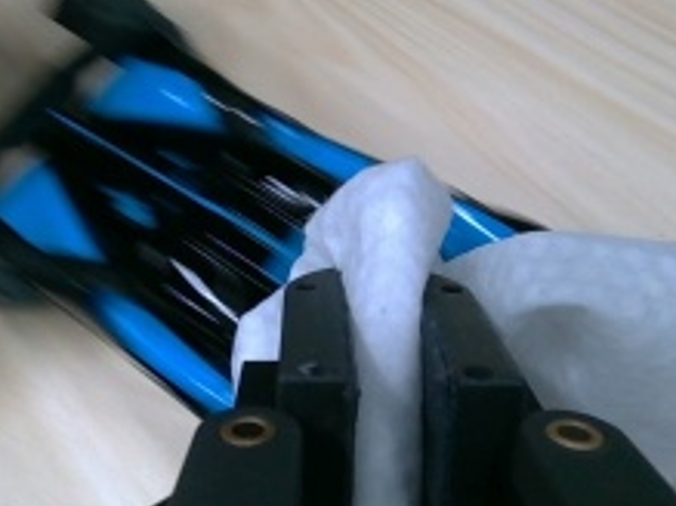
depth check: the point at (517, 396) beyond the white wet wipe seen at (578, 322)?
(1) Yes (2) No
2
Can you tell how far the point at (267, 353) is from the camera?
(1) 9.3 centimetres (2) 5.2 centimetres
1
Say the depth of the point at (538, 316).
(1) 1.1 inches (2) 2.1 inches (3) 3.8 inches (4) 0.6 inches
3
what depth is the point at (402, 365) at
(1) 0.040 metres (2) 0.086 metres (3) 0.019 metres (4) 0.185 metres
2
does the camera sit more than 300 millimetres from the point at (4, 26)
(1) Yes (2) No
2
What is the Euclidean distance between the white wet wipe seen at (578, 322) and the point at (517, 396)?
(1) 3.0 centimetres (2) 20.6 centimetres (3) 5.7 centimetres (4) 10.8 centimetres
1
